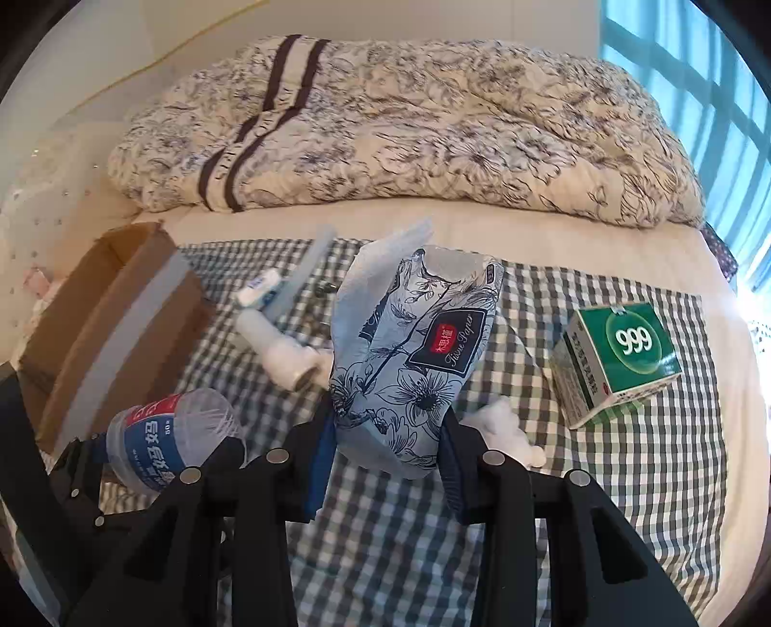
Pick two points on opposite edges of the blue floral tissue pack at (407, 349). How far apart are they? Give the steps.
True size: about 5.8 cm
Endpoints: (332, 317), (468, 376)
Size in the image = sqrt((468 - 332)^2 + (376 - 317)^2) = 148 px
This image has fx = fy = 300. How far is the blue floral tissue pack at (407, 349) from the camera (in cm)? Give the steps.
Depth = focal length * true size / size in the image = 300 * 5.8 / 148 = 11.8 cm
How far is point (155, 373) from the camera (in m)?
0.253
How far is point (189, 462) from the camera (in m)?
0.115
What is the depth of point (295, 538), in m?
0.190
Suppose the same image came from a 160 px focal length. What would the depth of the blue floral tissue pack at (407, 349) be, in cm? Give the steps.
Depth = focal length * true size / size in the image = 160 * 5.8 / 148 = 6.3 cm
